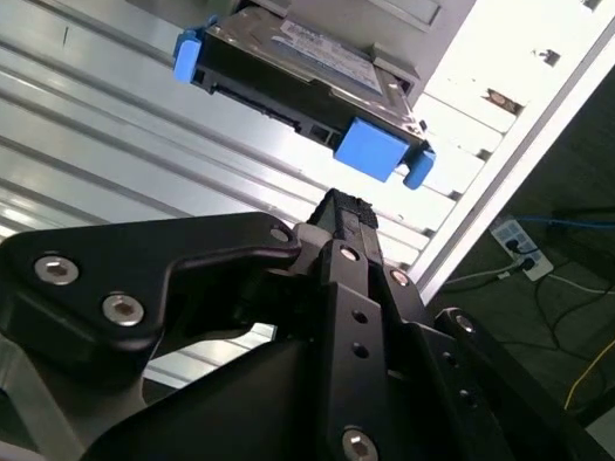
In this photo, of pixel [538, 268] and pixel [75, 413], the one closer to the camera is pixel [75, 413].
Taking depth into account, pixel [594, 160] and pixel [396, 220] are 1.048 m apart.
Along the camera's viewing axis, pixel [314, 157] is 0.370 m out.
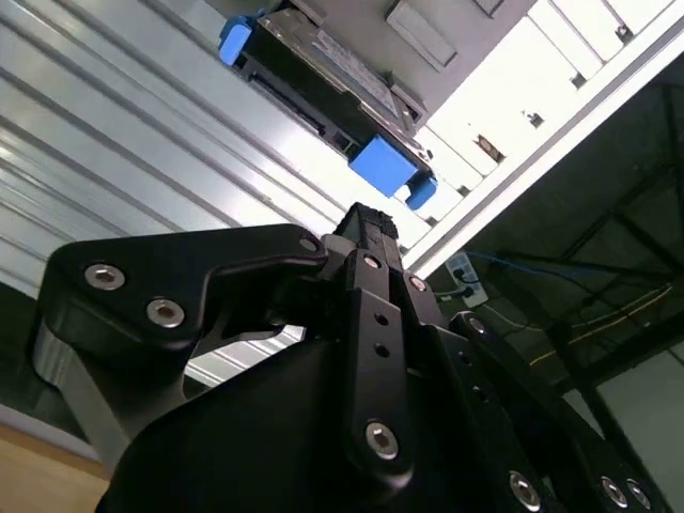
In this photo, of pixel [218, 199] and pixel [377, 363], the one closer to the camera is pixel [377, 363].
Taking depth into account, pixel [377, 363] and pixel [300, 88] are 0.140 m apart.
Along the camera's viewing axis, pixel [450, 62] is 0.301 m out.
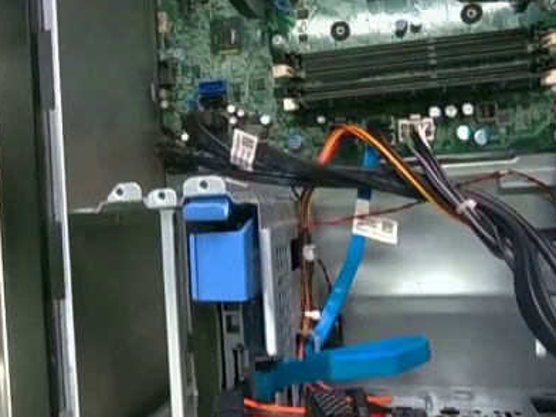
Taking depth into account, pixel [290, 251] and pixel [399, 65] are 0.136 m apart.
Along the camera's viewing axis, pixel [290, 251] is 0.273 m out.
